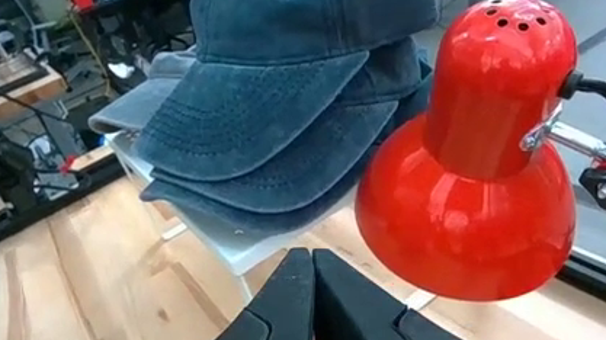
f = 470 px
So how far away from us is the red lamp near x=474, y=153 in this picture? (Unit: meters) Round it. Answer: about 0.23 m
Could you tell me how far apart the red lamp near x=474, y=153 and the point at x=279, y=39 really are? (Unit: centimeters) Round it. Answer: about 12 cm
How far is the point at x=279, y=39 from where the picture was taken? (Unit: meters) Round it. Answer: about 0.27 m
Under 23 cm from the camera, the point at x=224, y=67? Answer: no
